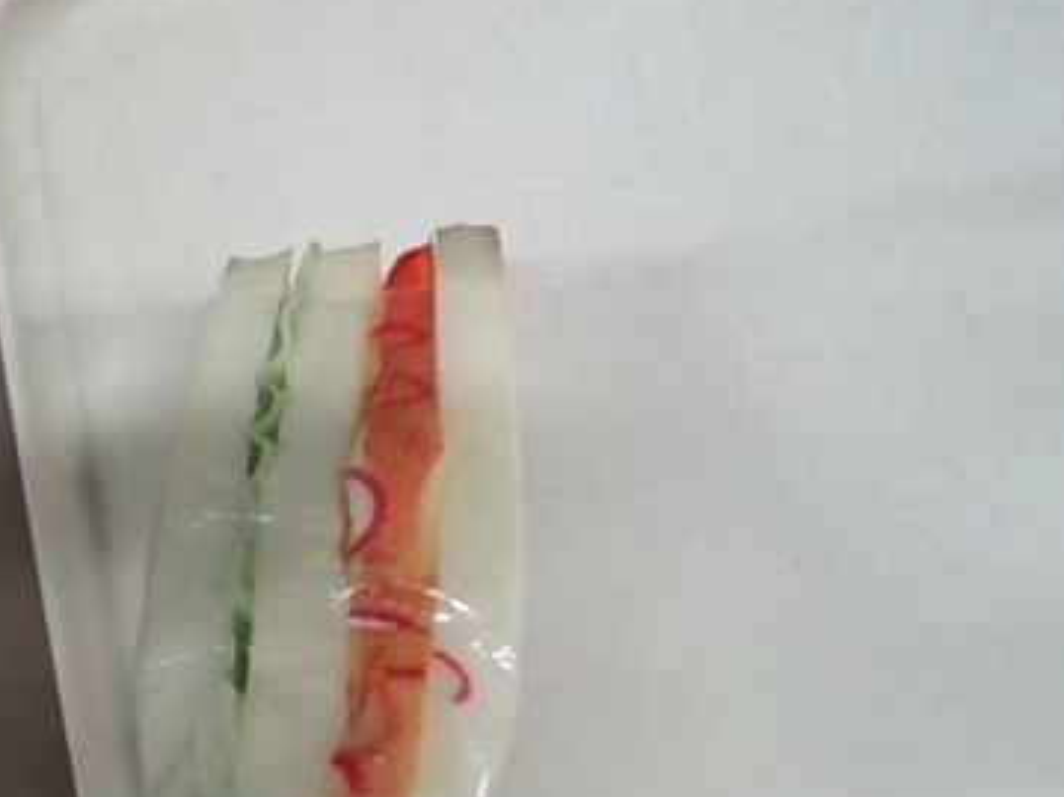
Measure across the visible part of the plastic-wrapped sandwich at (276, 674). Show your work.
Real span ≈ 4.3 cm
Opposite edges: (140, 674), (514, 674)
Span in the image = 514 - 140 = 374 px
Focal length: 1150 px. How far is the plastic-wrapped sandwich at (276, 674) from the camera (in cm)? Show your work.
Distance = focal length · real span / span in the image = 1150 · 4.3 / 374 = 13.2 cm
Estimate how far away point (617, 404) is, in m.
0.25
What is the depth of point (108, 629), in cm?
25.6
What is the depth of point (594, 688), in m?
0.26
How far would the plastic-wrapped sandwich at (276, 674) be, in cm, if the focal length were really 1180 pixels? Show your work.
Distance = focal length · real span / span in the image = 1180 · 4.3 / 374 = 13.6 cm
